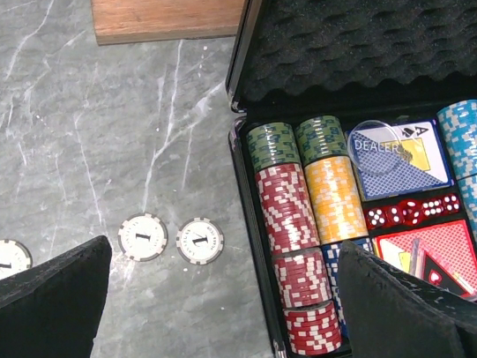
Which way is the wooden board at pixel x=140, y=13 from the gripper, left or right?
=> Left.
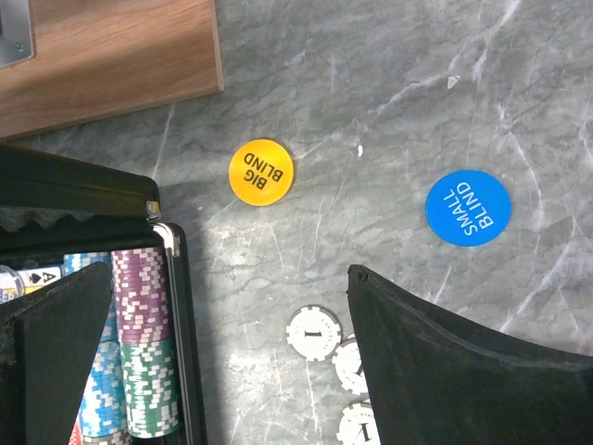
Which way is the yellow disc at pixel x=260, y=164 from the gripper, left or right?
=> Right.
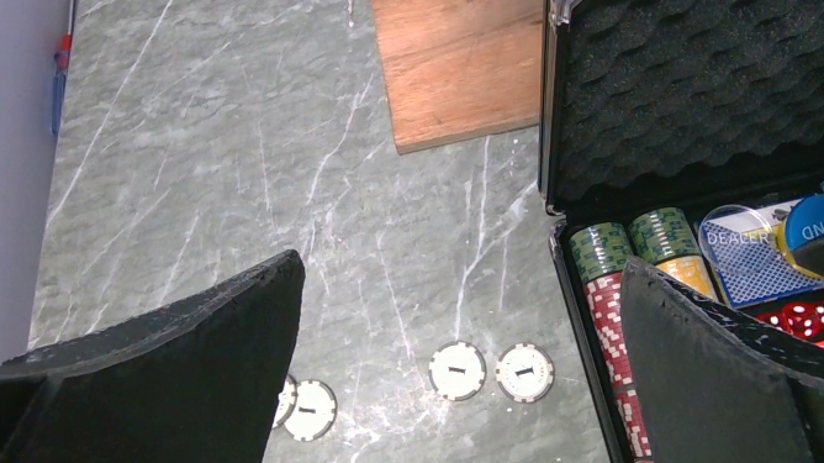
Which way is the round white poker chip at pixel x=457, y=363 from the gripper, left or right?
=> Left.
